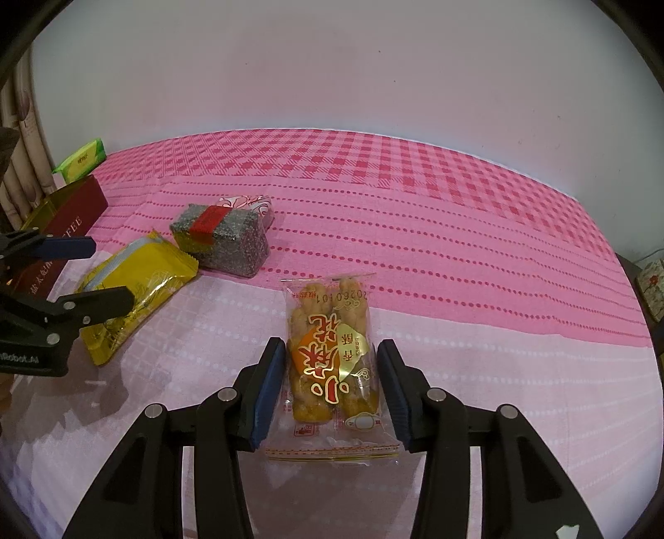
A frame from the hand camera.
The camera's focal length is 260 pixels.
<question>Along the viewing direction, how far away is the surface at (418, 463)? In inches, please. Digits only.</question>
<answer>3.5</answer>
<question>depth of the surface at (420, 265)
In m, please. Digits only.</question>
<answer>0.165</answer>
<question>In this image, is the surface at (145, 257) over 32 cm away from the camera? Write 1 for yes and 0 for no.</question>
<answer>0</answer>
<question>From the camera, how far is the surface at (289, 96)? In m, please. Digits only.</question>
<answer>0.307</answer>
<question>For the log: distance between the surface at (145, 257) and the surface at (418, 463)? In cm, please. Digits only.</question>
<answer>20.2</answer>
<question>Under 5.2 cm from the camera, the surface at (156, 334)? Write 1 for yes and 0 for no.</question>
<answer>0</answer>
